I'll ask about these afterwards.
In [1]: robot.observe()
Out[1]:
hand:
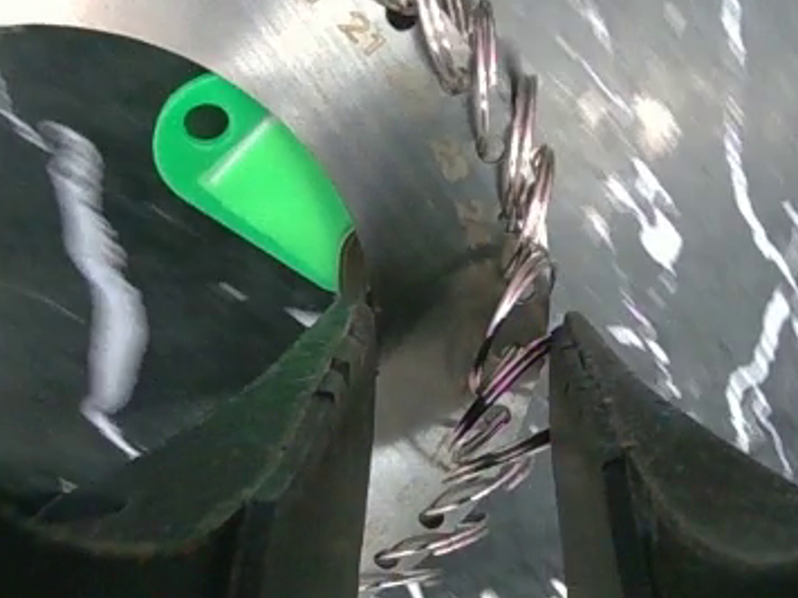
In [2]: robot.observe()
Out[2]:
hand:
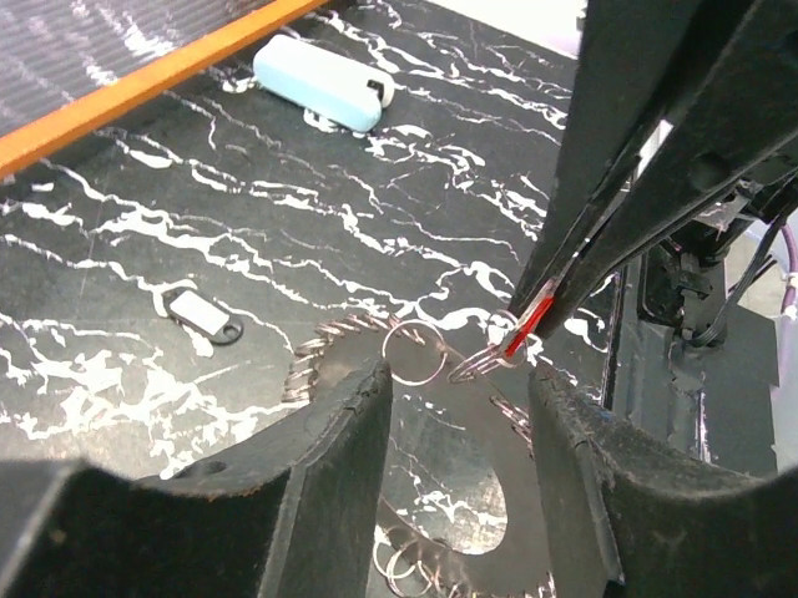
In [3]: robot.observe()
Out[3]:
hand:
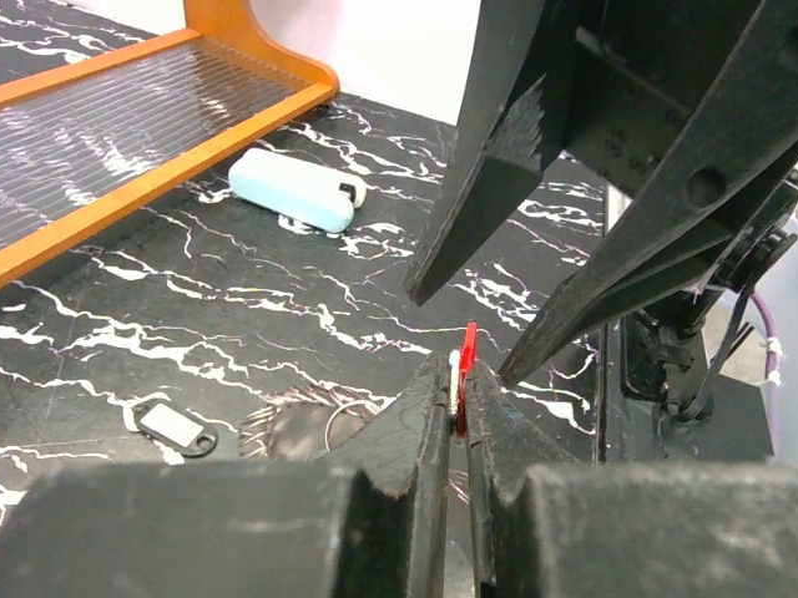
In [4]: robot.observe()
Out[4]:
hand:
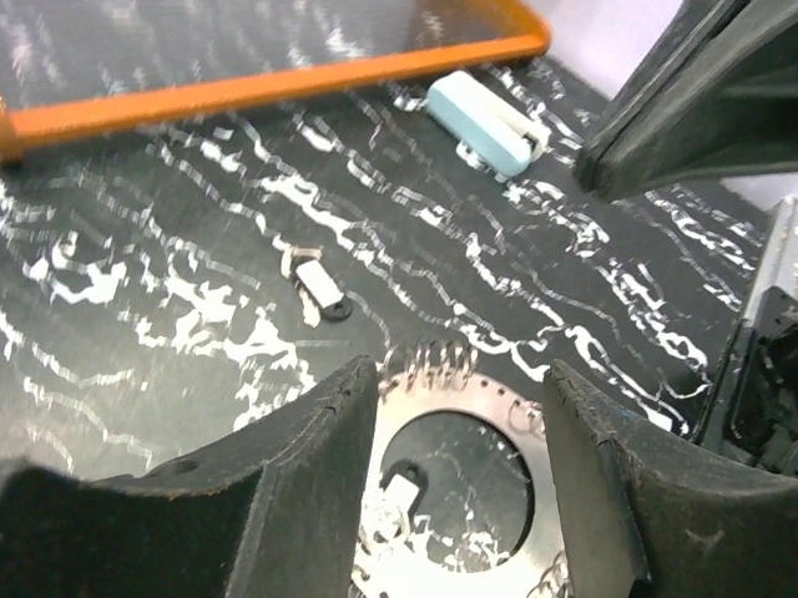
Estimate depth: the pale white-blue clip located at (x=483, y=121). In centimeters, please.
~44.1 centimetres
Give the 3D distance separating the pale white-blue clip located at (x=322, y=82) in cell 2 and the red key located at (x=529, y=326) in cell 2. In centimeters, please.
~34.2 centimetres
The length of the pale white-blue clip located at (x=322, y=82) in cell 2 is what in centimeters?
~10.5 centimetres
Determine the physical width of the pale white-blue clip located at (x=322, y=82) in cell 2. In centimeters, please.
~5.1 centimetres
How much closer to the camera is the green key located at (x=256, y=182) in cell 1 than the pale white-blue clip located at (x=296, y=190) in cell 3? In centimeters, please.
28.5 centimetres
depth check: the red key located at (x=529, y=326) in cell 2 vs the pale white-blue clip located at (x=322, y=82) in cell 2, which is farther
the pale white-blue clip
